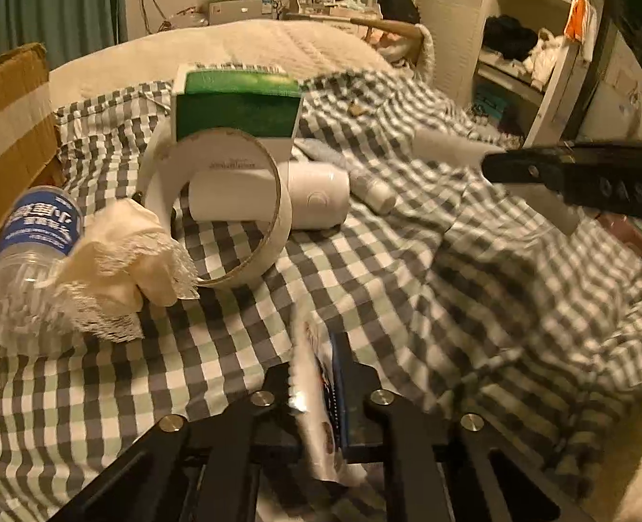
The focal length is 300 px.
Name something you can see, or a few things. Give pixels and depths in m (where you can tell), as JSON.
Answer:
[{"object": "glossy foil sachet", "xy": [314, 398], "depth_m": 0.084}, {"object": "bottle", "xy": [23, 264]}, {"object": "tape roll", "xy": [233, 206], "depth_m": 0.172}]

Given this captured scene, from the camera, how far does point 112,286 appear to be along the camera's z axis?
0.088m

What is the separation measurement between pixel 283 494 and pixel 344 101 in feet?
1.146

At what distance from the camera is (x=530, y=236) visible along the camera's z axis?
181mm

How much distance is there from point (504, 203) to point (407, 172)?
0.094m

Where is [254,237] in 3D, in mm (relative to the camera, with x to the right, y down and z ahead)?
(-39, -14, 173)

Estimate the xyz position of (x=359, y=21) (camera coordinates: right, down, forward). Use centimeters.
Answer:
(20.8, -126.7, 117.0)

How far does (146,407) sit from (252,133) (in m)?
0.180

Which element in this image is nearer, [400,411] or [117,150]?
[400,411]

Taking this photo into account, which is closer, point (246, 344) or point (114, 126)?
point (246, 344)

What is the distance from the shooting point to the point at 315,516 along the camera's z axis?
0.261ft

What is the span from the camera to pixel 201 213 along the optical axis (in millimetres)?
171

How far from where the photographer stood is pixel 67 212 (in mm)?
124

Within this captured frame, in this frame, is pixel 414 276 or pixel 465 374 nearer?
pixel 465 374

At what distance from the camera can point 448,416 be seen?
0.115 meters

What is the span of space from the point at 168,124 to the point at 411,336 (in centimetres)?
28.3

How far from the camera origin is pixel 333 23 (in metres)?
1.422

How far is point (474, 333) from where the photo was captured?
0.143m
